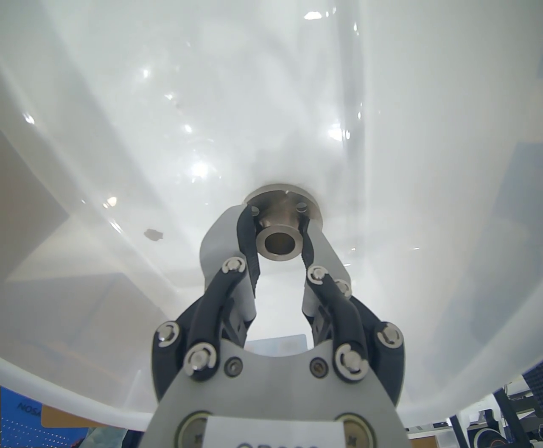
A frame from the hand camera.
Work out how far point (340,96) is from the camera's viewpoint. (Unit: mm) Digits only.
102
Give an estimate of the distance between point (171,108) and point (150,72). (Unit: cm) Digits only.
1.8
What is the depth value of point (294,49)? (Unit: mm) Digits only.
90
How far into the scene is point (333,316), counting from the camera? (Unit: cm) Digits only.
7.3
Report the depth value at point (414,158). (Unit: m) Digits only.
0.113
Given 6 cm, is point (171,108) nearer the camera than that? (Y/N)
N.
